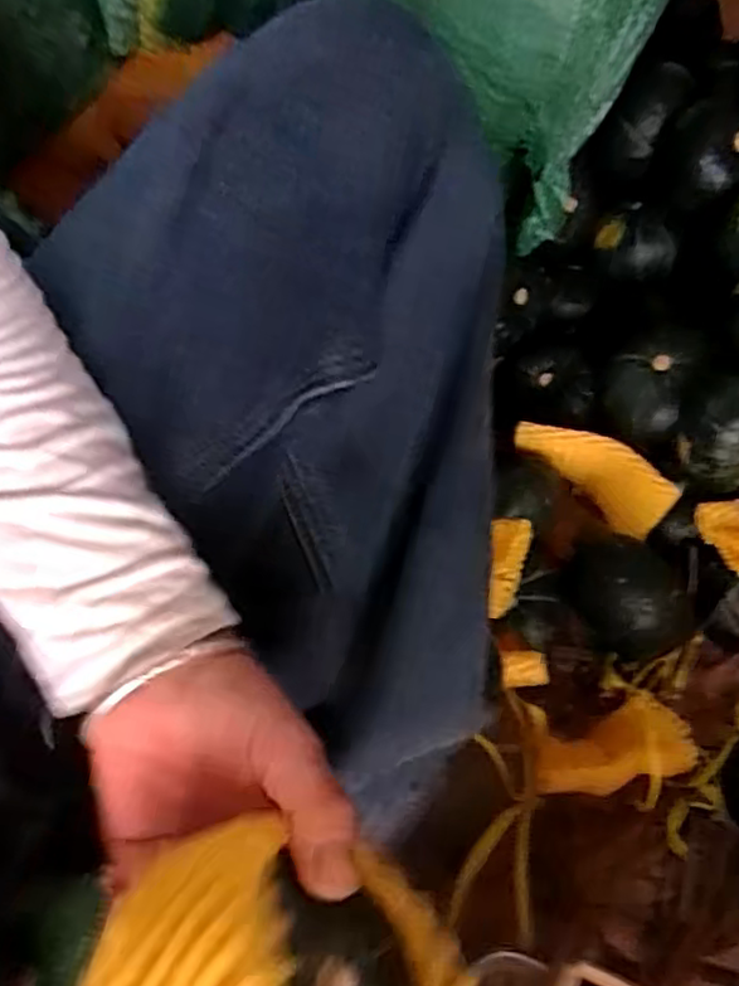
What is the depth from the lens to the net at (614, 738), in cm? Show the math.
Opposite edges: (533, 764), (694, 741)
True size across the view ~ 11.2 cm
Apparent size = sqrt((694 - 533)**2 + (764 - 741)**2) = 163 px
Focal length ~ 790 px
Distance from the camera = focal length * true size / apparent size = 790 * 11.2 / 163 = 54.3 cm
